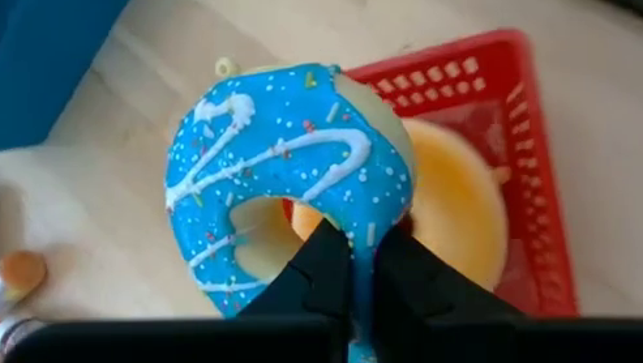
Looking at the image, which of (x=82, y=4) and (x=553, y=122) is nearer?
(x=553, y=122)

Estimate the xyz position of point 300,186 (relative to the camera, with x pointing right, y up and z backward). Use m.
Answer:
(-0.004, -0.001, -0.089)

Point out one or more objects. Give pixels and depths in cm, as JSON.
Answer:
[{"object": "blue-iced doughnut", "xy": [287, 180], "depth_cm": 9.0}, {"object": "yellow doughnut", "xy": [464, 208], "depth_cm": 16.1}]

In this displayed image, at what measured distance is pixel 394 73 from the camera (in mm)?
172

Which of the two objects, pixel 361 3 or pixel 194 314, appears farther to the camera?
pixel 194 314

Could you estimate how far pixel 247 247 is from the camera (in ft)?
0.342

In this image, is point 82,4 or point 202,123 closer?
point 202,123

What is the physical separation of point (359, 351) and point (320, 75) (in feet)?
0.191

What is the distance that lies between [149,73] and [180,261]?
134 millimetres

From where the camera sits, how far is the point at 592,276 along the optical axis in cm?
18.8

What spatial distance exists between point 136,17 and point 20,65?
8.3cm

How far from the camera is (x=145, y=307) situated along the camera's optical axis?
313 millimetres

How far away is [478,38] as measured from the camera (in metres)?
0.150

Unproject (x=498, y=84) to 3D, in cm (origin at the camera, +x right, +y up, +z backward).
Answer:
(7.4, 4.1, -17.5)

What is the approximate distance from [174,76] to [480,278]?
0.231 metres

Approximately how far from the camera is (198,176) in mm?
98

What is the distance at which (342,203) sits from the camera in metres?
0.085

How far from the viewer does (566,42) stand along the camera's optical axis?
0.184 m
